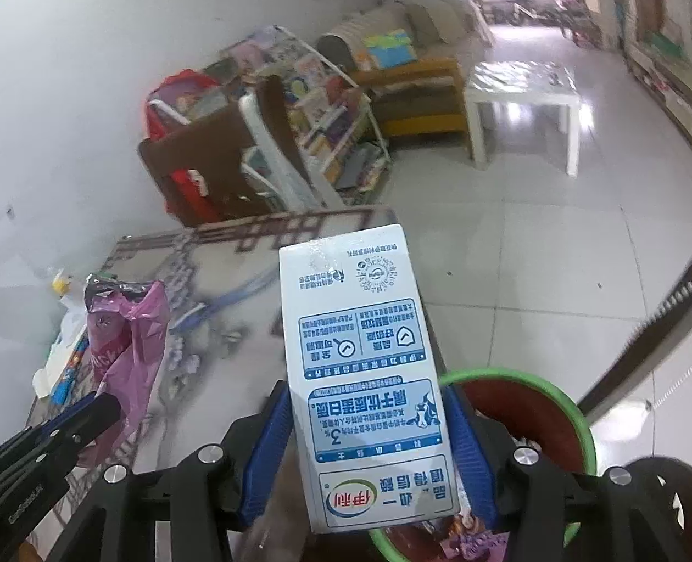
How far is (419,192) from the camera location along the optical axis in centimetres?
163.4

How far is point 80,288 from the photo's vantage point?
1.998ft

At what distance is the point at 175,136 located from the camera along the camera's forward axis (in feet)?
1.839

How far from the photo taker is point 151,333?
0.528 ft

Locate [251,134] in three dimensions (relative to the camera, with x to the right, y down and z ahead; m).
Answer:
(-0.151, -0.234, 0.486)

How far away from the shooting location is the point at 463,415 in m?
0.091

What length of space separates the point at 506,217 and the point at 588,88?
1912mm

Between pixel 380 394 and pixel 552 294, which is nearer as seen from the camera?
pixel 380 394

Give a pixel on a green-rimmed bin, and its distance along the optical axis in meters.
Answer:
[579,422], 0.253 meters

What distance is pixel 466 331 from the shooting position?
3.575 feet

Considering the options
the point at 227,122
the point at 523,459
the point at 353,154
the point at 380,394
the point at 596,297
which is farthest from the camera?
the point at 353,154

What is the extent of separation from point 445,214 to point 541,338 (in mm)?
738

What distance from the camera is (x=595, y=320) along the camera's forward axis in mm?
913

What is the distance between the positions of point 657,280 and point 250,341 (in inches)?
54.34

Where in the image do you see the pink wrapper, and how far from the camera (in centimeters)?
[130, 344], 15.7 centimeters

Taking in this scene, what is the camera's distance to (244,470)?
7.2cm

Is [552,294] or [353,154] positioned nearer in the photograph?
[552,294]

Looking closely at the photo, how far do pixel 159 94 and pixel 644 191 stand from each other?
2.102m

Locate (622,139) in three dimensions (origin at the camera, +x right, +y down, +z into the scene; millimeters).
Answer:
(1648, -919, 1403)
